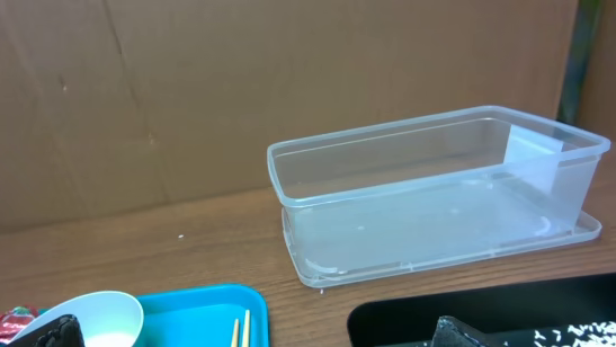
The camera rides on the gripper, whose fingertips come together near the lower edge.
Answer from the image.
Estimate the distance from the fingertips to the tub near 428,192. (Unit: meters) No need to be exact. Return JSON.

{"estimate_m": 0.30}

